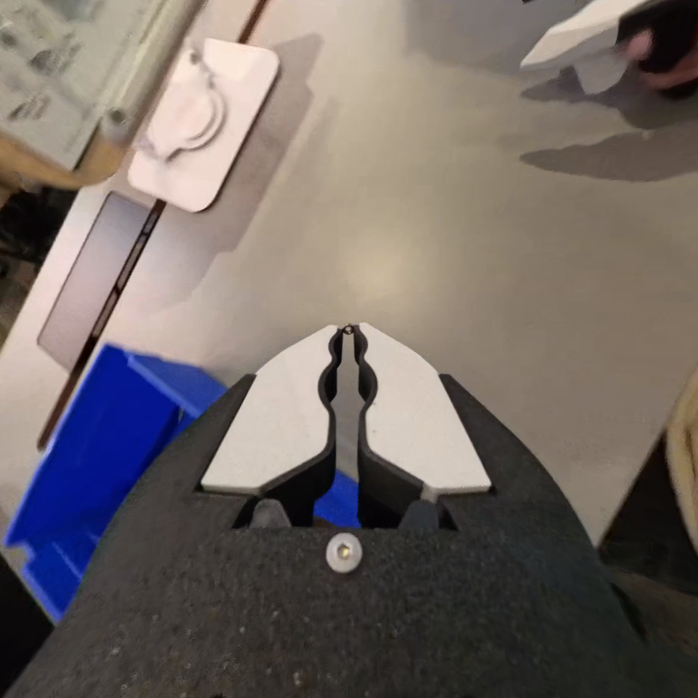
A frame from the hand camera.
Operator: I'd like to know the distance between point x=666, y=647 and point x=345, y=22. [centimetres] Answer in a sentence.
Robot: That's roughly 143.1 centimeters.
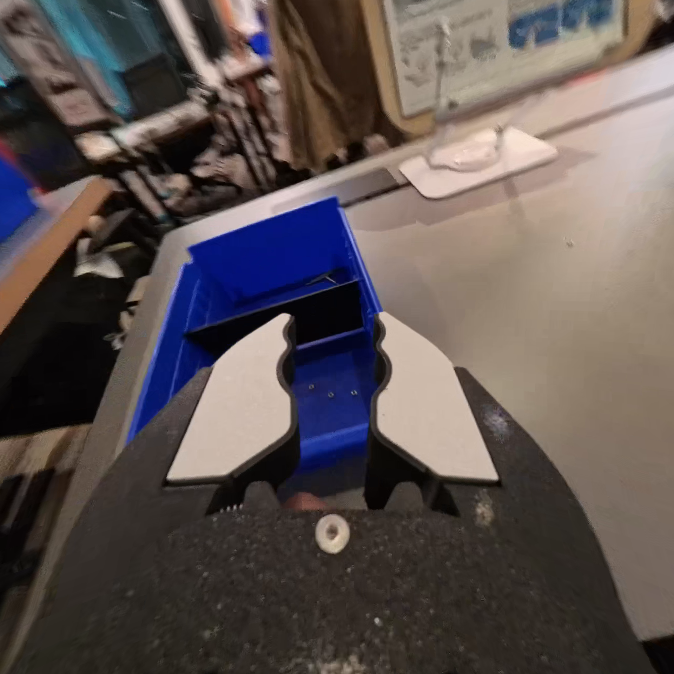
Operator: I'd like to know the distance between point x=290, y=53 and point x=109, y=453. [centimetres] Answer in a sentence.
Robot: That's roughly 163.6 centimeters.
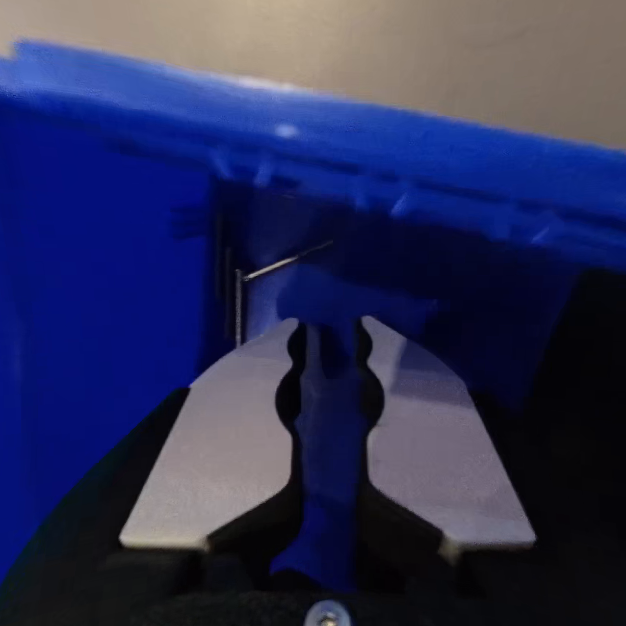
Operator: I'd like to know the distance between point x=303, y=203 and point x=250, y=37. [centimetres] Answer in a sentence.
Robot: That's roughly 5.1 centimeters.
